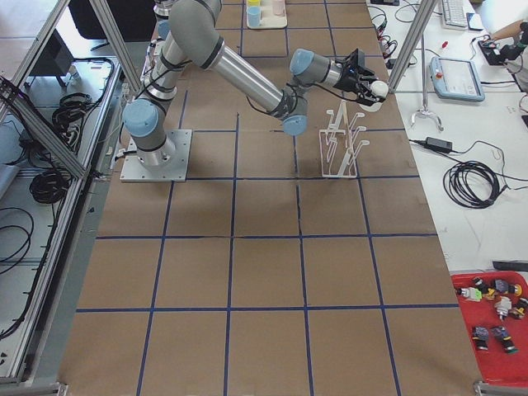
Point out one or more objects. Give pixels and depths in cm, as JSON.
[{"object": "blue teach pendant tablet", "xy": [457, 79], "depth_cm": 152.0}, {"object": "coiled black cable", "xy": [471, 184], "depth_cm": 123.6}, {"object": "aluminium frame post", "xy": [421, 17], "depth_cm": 110.6}, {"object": "white keyboard", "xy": [454, 17], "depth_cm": 176.1}, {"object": "red parts tray", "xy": [493, 304], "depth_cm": 100.0}]
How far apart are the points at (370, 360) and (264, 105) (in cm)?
80.1
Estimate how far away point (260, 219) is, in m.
1.095
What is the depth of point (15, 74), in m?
1.449
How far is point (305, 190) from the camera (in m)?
1.153
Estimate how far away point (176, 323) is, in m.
0.925
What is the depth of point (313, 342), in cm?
89.6
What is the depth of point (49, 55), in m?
2.167
